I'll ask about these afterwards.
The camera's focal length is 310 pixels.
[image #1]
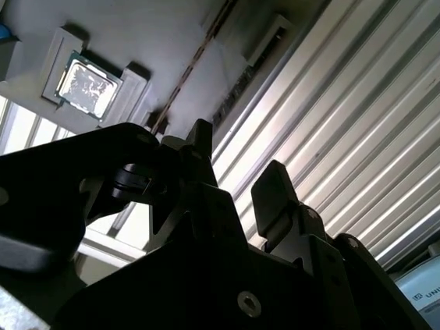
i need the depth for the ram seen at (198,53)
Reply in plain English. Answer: It's about 21.7 cm away.
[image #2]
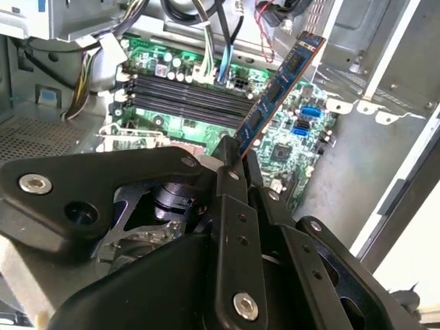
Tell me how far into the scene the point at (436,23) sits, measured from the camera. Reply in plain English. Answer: 23.5 cm, roughly.
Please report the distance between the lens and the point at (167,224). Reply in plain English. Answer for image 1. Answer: Depth: 10.0 cm.
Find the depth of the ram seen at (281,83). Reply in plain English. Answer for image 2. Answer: It's about 14.4 cm away.
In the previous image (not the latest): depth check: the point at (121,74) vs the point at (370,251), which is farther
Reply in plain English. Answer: The point at (370,251) is further.
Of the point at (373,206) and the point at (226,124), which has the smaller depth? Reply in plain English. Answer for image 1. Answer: The point at (226,124) sits closer.
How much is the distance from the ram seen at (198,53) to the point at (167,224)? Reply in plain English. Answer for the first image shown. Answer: Around 15.2 cm, point to point.
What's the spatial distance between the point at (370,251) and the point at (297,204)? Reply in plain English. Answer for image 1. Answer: About 26.1 cm apart.
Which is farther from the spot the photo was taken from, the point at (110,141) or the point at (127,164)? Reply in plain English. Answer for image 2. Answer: the point at (110,141)
